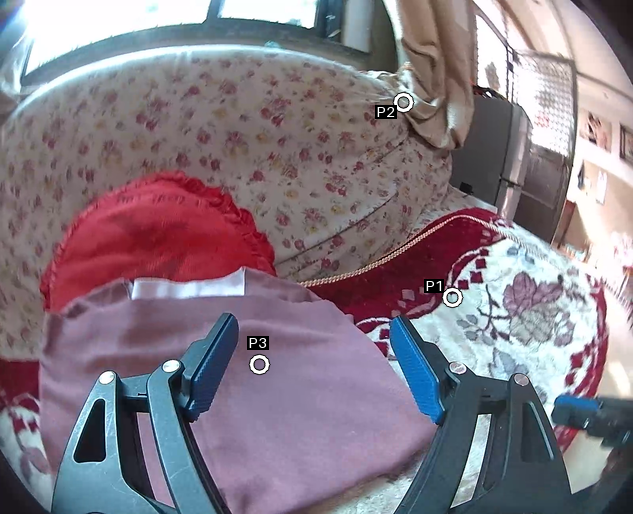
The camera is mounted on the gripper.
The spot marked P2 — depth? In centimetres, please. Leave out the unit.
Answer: 56.9
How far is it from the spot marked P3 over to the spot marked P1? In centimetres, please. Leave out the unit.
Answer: 36.1
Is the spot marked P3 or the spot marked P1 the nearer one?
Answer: spot marked P3
